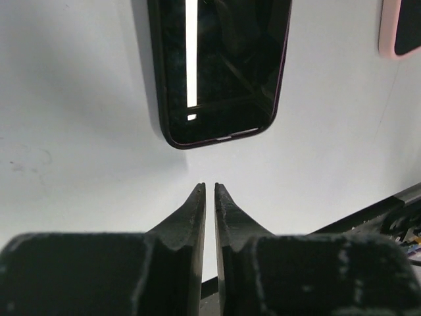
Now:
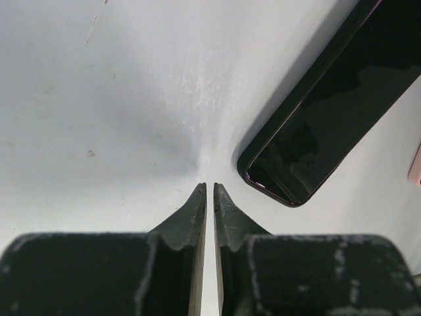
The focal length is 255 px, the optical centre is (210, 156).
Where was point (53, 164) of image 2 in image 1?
out of view
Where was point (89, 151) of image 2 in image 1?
out of view
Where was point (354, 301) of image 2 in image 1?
on the gripper
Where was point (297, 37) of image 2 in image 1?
out of view
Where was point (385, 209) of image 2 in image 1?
[360, 102]
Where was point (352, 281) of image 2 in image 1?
on the gripper
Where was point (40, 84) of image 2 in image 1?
out of view
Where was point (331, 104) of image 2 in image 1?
out of view
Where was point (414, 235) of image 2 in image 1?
[415, 129]
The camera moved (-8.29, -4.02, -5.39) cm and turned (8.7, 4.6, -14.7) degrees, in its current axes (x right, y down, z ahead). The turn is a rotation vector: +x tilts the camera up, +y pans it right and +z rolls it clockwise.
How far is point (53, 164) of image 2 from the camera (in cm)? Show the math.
In image 1: out of view, so can't triangulate
Depth by eye ≈ 12.6 cm
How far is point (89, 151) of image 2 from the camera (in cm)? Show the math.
In image 1: out of view, so can't triangulate
Depth by eye ≈ 13.1 cm
